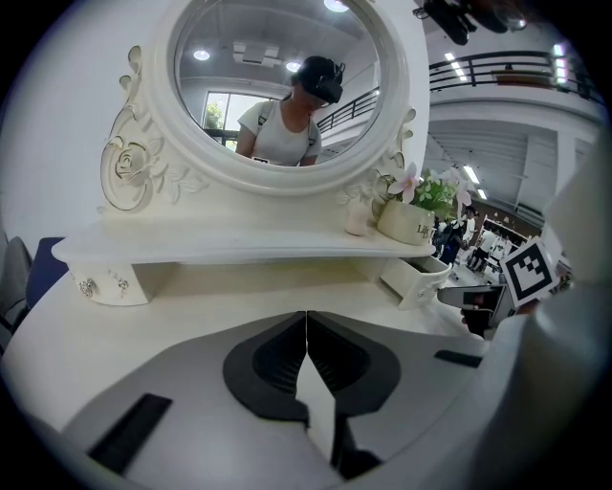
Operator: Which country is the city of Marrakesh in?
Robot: Morocco
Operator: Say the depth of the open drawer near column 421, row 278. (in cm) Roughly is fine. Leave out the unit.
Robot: 19
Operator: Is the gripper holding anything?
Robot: No, it looks empty
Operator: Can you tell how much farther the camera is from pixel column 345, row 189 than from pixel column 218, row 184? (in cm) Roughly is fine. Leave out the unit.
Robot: 8
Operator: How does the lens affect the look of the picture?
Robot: It is a wide fisheye view with curved lines and dark corners.
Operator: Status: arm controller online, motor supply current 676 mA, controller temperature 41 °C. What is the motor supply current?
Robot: 676 mA
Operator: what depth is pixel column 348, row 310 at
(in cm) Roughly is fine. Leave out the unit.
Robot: 21
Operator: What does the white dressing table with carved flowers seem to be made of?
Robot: Painted wood
